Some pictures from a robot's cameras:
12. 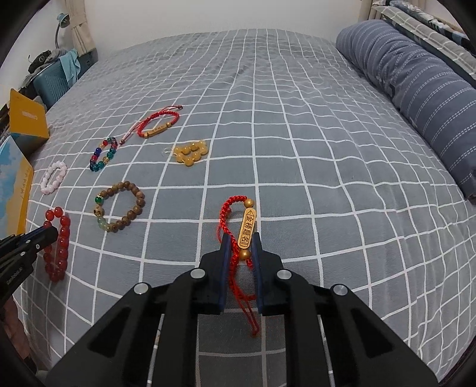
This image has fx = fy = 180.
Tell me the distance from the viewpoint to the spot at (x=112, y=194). 163 millimeters
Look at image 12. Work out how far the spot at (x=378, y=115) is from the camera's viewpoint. 297 millimeters
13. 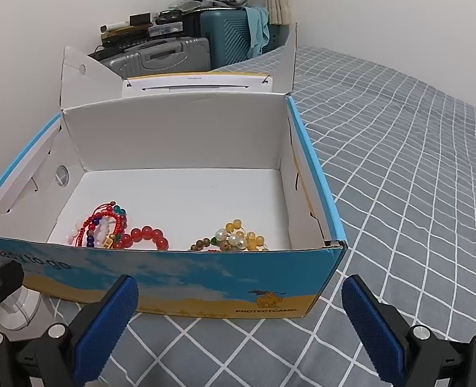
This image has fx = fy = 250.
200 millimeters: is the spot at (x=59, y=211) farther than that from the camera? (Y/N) Y
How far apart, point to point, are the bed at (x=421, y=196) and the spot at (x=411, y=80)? 796 millimeters
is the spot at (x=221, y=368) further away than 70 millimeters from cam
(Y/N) Y
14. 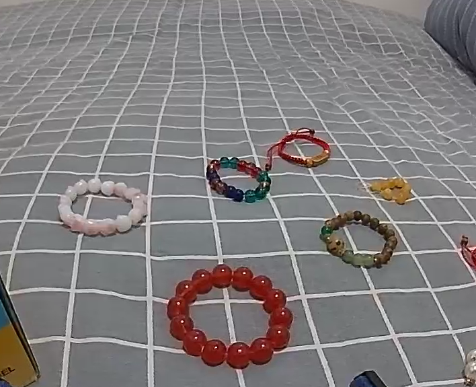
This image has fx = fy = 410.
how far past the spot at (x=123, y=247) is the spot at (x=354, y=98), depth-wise 341 millimeters
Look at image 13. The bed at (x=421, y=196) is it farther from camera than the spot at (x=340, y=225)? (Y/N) Y
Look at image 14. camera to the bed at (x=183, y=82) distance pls 611 millimeters
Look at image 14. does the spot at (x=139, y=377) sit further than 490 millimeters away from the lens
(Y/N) N
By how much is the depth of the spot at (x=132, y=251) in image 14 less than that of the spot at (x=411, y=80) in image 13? 532 millimeters
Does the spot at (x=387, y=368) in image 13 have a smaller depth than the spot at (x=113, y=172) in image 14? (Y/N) Y
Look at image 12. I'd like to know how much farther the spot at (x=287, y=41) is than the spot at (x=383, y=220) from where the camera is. 431 millimeters
